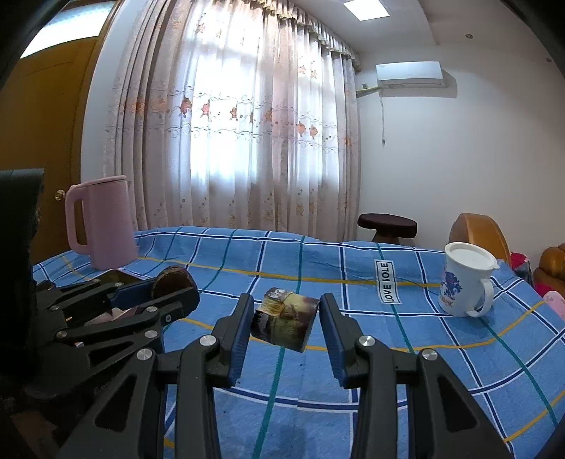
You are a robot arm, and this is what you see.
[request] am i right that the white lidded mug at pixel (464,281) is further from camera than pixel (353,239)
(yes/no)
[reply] No.
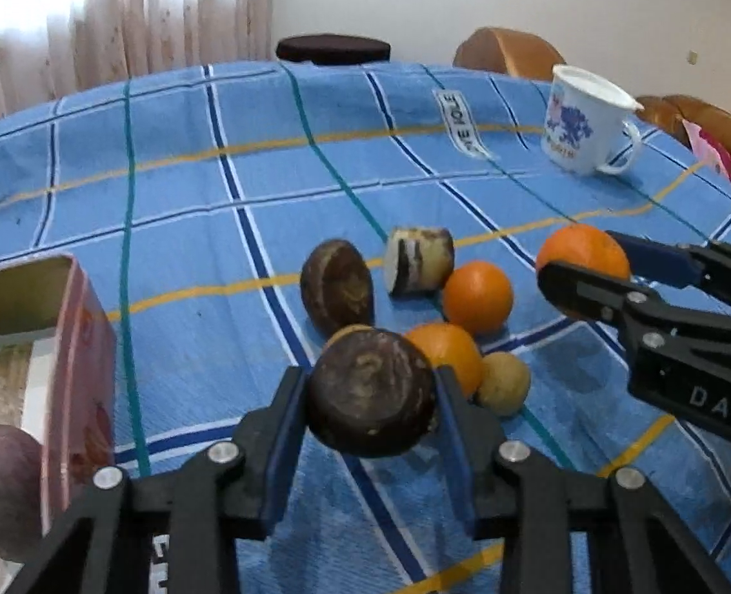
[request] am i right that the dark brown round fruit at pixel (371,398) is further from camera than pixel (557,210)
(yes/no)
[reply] No.
